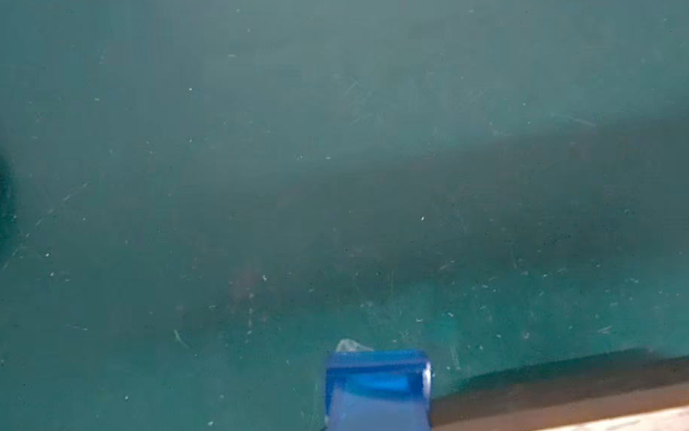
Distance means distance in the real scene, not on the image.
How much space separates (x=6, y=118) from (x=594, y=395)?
0.33m

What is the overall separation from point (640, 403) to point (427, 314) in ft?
0.54

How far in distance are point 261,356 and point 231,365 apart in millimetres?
15

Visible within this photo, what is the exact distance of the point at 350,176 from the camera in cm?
28.4

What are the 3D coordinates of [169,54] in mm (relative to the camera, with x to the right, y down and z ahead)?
(-102, -86, 316)

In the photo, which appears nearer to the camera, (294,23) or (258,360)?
(258,360)

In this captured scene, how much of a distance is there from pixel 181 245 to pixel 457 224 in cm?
14.7

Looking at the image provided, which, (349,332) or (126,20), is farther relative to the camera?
(126,20)

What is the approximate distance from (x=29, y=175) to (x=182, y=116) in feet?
0.29

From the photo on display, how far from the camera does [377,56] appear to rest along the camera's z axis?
0.31 m

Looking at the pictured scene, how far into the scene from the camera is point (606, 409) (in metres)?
0.09

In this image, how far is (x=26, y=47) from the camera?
32.1 centimetres

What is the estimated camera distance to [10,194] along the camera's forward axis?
29.0cm

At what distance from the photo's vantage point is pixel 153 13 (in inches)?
12.82

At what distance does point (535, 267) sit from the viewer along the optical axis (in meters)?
0.26

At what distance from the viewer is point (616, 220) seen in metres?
0.27

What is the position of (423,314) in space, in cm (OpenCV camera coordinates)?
(4.1, 4.9, 25.6)

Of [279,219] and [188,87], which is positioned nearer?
[279,219]

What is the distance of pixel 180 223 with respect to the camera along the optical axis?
0.28 m

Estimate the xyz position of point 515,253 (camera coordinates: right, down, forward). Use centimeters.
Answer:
(9.0, 2.0, 26.4)

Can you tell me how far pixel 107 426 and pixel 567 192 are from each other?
0.863 feet
